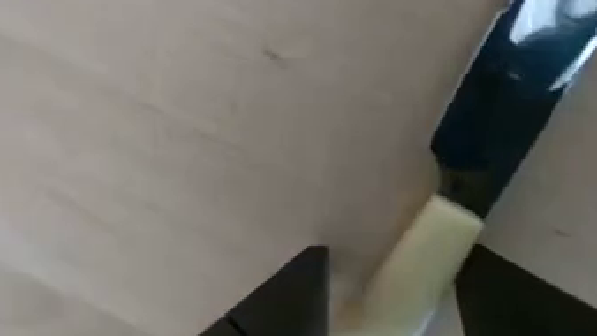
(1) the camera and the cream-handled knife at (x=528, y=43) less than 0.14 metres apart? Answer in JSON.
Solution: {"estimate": true}
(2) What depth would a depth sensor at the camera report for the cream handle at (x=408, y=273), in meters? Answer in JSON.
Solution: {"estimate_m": 0.093}
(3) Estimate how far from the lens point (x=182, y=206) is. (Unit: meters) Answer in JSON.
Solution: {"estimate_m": 0.101}
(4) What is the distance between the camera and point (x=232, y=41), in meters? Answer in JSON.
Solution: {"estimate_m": 0.089}
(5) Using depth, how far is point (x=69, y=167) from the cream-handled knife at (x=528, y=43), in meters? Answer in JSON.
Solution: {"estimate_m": 0.078}
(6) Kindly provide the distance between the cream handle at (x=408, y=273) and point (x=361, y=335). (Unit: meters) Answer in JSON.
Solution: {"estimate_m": 0.014}
